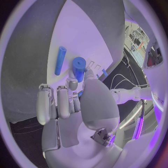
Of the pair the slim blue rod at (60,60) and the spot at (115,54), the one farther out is the spot at (115,54).
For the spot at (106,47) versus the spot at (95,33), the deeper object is the spot at (106,47).
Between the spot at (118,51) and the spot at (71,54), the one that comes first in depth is the spot at (71,54).
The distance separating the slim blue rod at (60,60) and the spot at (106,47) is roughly seventeen centimetres.
